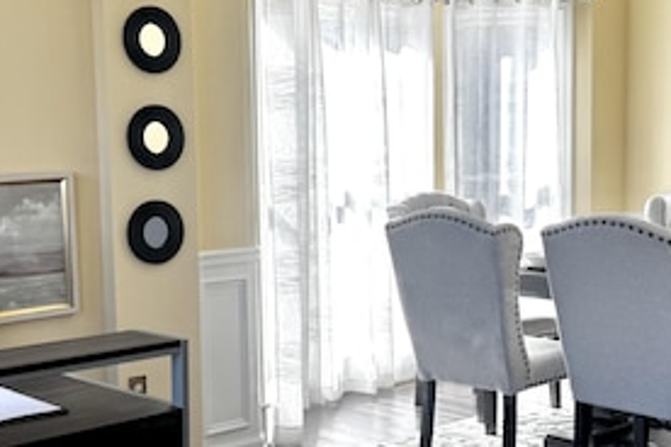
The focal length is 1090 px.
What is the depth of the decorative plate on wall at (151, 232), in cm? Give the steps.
Edge pixels: (155, 200), (155, 265)
Actual size ≈ 24.3 cm
Size in pixels = 265 − 200 = 65 px
Depth = focal length × actual size / size in pixels = 1090 × 24.3 / 65 = 407.5 cm
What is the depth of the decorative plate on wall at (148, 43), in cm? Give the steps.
Edge pixels: (152, 5), (152, 74)
Actual size ≈ 25.3 cm
Size in pixels = 74 − 5 = 69 px
Depth = focal length × actual size / size in pixels = 1090 × 25.3 / 69 = 399.7 cm
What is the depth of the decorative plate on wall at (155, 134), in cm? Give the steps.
Edge pixels: (155, 104), (155, 171)
Actual size ≈ 24.6 cm
Size in pixels = 171 − 104 = 67 px
Depth = focal length × actual size / size in pixels = 1090 × 24.6 / 67 = 400.2 cm
